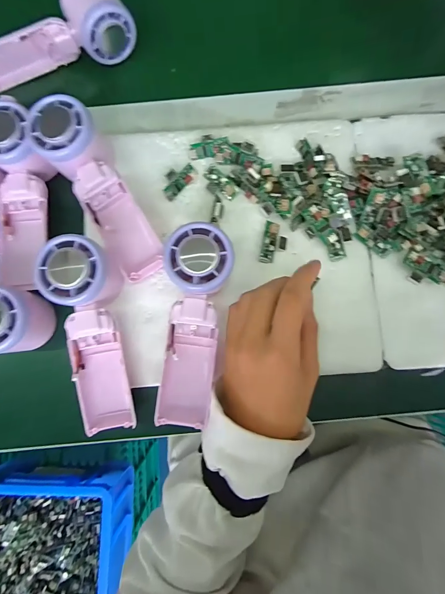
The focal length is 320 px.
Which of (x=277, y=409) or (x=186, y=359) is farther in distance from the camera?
(x=186, y=359)

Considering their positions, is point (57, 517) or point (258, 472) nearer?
point (258, 472)

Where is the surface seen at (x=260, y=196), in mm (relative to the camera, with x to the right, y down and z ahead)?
(36, -94, 300)

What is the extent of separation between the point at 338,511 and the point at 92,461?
0.509 metres

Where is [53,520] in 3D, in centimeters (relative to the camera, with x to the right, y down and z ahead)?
(-26.6, 35.2, 50.2)

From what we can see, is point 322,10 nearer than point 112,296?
No

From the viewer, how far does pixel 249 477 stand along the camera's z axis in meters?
0.243

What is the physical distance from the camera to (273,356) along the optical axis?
0.730 ft

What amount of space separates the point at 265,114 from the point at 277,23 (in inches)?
22.39

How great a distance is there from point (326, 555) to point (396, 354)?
18.0 centimetres

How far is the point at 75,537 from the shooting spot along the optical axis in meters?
0.513

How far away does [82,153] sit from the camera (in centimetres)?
27.0

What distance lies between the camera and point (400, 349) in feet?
0.967

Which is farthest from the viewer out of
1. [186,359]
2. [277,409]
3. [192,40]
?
[192,40]

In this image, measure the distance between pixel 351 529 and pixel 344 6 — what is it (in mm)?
931

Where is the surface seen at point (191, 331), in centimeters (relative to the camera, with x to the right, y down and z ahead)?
(-2.6, 3.0, 27.2)

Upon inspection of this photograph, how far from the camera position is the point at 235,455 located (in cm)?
24.6

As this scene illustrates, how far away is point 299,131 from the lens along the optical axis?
0.319 metres

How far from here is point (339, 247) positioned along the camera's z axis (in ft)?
0.968

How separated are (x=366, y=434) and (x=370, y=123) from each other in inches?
14.04

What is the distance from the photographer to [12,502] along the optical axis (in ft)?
1.616

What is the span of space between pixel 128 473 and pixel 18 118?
0.562m

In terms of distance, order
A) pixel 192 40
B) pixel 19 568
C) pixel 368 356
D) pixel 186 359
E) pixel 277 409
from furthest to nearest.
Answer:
pixel 192 40, pixel 19 568, pixel 368 356, pixel 186 359, pixel 277 409
